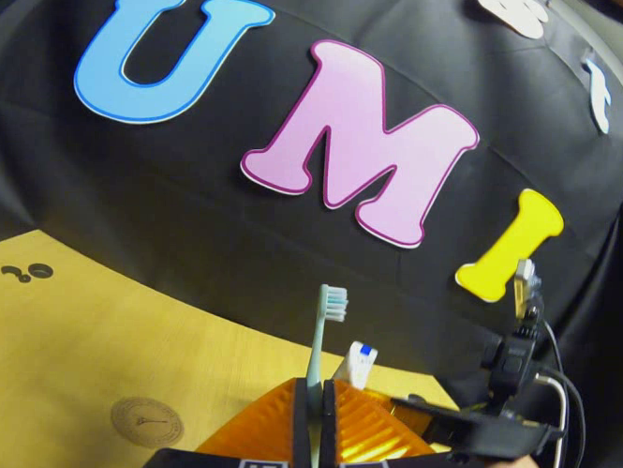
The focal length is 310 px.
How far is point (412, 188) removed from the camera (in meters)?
0.510

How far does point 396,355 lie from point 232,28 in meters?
0.861

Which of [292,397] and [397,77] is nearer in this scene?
[292,397]

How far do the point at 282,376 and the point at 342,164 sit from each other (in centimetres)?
45.4

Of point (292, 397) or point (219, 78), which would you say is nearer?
point (292, 397)

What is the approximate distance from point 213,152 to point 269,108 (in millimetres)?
121

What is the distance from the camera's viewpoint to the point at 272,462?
0.059 metres

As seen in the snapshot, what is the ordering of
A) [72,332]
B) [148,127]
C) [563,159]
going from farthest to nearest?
[563,159] > [148,127] > [72,332]

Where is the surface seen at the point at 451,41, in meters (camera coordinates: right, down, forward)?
(0.268, -0.434, 0.425)

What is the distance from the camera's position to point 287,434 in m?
0.081

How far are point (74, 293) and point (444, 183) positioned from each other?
2.426 ft

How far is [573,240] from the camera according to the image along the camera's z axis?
589 millimetres

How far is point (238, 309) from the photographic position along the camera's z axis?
609 mm

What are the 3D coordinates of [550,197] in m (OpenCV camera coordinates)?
(0.568, -0.109, 0.544)

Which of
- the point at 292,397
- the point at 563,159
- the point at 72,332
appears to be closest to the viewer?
the point at 292,397

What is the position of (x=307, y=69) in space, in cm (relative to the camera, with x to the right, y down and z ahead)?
(-0.8, -30.3, 42.0)

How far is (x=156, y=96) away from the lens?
0.397 m

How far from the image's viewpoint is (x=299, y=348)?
2.100ft

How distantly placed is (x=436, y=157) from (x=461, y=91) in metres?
0.168

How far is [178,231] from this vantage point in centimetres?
52.2

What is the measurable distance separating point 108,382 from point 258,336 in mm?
364

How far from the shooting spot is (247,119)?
1.440 feet

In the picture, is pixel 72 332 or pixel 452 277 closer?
pixel 72 332
